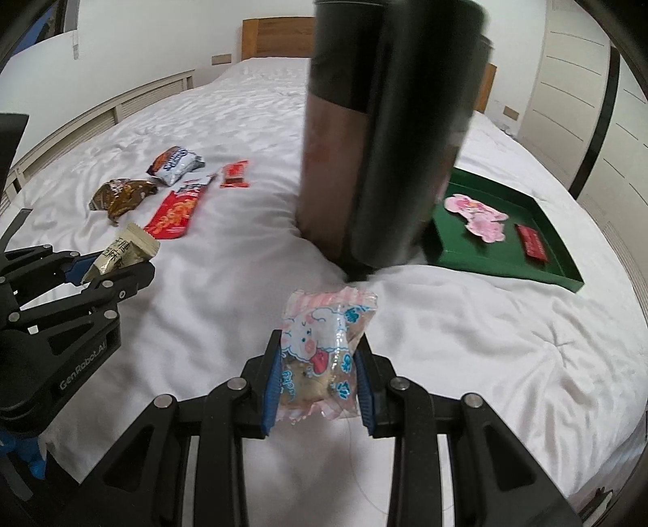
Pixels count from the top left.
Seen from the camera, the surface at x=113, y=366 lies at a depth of 13.0 centimetres.
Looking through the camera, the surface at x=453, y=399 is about 6.9 centimetres away.
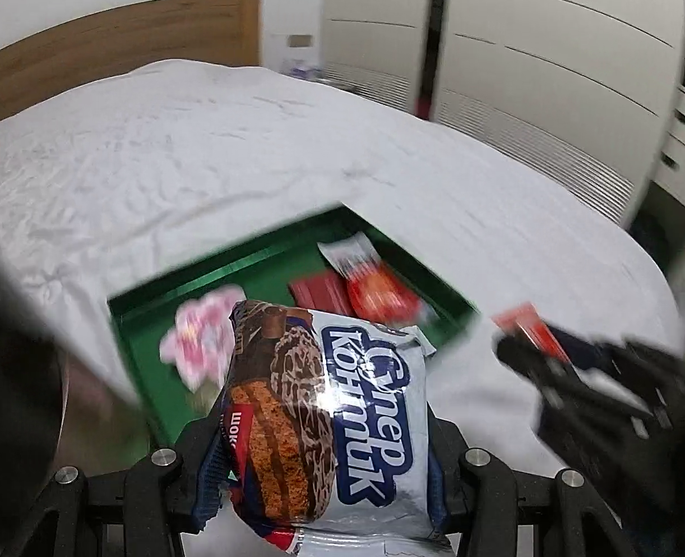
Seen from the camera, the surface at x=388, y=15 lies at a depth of 141.3 centimetres.
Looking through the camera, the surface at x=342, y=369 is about 8.7 centimetres away.
